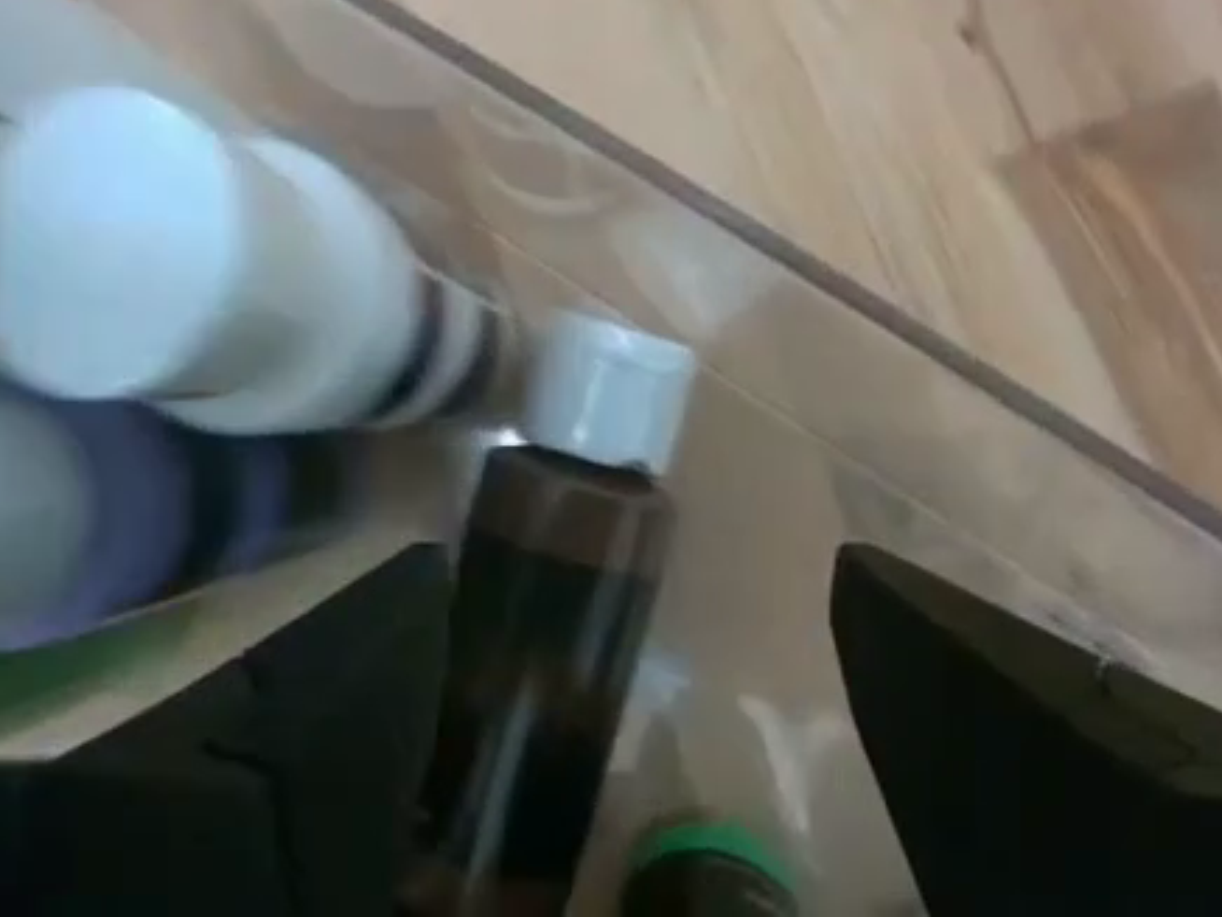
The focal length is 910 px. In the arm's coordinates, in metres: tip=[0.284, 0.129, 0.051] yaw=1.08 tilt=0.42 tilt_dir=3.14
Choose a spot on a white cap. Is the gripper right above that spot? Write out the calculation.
White cap: at (612, 374)
Where the gripper would land: (701, 527)
Offset right in the picture ≈ -0.012 m
Offset up in the picture ≈ 0.027 m
Picture right, in the arm's axes = (cos(yaw), sin(yaw)) = (cos(1.08), sin(1.08)) = (0.471, 0.882)
Picture up, in the arm's axes = (-sin(yaw), cos(yaw)) = (-0.882, 0.471)
Move = offset right · picture right + offset up · picture up = -0.012 · (0.471, 0.882) + 0.027 · (-0.882, 0.471) = (-0.029, 0.002) m
New position = tip + move = (0.284, 0.129) + (-0.029, 0.002) = (0.255, 0.131) m
Length of the move = √((-0.029)² + 0.002²) = 0.029 m
Lined up (within 0.02 m)? 0.029 ≥ 0.02, so no
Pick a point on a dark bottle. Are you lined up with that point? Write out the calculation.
Dark bottle: at (567, 522)
Where the gripper would land: (701, 527)
Offset right in the picture ≈ -0.017 m
Offset up in the picture ≈ 0.004 m
Picture right, in the arm's axes = (cos(yaw), sin(yaw)) = (cos(1.08), sin(1.08)) = (0.471, 0.882)
Picture up, in the arm's axes = (-sin(yaw), cos(yaw)) = (-0.882, 0.471)
Move = offset right · picture right + offset up · picture up = -0.017 · (0.471, 0.882) + 0.004 · (-0.882, 0.471) = (-0.012, -0.013) m
New position = tip + move = (0.284, 0.129) + (-0.012, -0.013) = (0.272, 0.116) m
Length of the move = √((-0.012)² + (-0.013)²) = 0.018 m
Lined up (within 0.02 m)? 0.018 < 0.02, so yes
